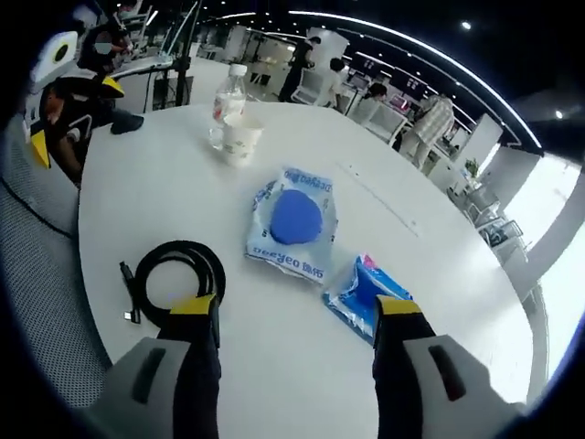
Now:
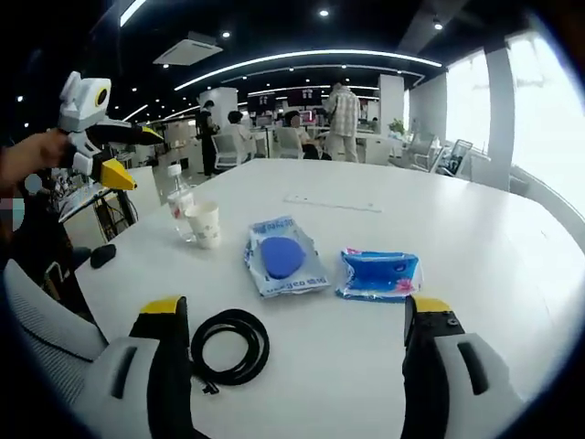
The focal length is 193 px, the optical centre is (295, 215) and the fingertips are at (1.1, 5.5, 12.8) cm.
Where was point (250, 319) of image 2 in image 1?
[217, 268]
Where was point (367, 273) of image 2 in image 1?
[368, 296]
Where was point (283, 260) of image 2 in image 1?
[295, 223]
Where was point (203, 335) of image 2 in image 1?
[160, 255]
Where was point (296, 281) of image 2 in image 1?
[292, 257]
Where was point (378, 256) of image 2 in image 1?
[390, 288]
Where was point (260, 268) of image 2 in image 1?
[265, 216]
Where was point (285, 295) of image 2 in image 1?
[270, 267]
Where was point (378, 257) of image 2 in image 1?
[390, 289]
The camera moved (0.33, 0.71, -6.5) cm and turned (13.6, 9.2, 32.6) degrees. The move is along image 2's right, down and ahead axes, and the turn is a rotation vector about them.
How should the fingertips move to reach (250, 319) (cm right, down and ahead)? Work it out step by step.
Same point in image 1: (217, 268)
Lens distortion: too large to triangulate
Depth ≈ 22.6 cm
Right of the camera ≈ -6.0 cm
Down from the camera ≈ 13.9 cm
Offset = (right, down, depth) − fingertips = (-6.0, 13.9, 22.6) − (1.1, 5.5, 12.8) = (-7.1, 8.4, 9.8) cm
Between the fingers? no
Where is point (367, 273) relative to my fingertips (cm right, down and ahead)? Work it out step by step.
Same point in image 1: (368, 296)
Lens distortion: large, but it has little effect on this depth
With the camera's turn undone = (368, 296) rotated by (-13.6, -9.2, -32.6) degrees = (387, 298)
Disparity in y = 298 − 273 = 25 px
Pixels from centre = 298 − 215 = 83 px
Depth = (focal length × move down − pixels from centre × move ahead) ÷ disparity = (193 × 0.71 − 83 × (-6.5)) ÷ 25 = (137.03 − (-539.5)) ÷ 25 = 676.53 ÷ 25 = 27.1 cm
Right of the camera ≈ 11.0 cm
Down from the camera ≈ 8.7 cm
Offset = (right, down, depth) − fingertips = (11.0, 8.7, 27.1) − (1.1, 5.5, 12.8) = (9.9, 3.2, 14.3) cm
Between the fingers? no
